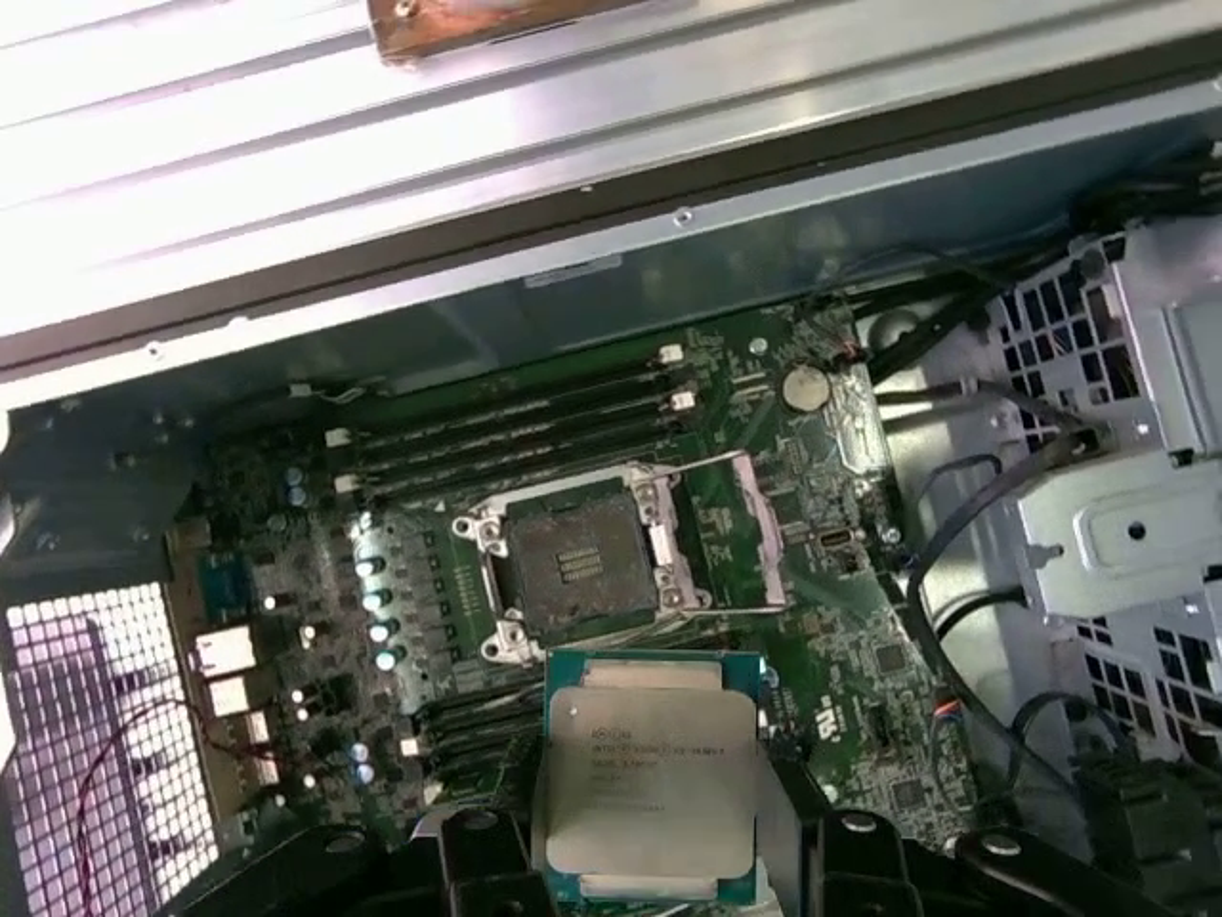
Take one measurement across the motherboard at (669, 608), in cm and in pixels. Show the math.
Physical span ≈ 28.1 cm
Endpoints: (274, 681), (902, 566)
Span in the image = √((902 − 274)² + (681 − 566)²) = 638 px
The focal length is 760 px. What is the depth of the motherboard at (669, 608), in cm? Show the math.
Distance = focal length × physical span ÷ span in the image = 760 × 28.1 ÷ 638 = 33.5 cm
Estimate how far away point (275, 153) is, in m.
0.368
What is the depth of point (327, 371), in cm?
28.3
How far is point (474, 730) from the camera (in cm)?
33.1
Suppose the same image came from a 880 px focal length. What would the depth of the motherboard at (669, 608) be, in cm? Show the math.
Distance = focal length × physical span ÷ span in the image = 880 × 28.1 ÷ 638 = 38.8 cm
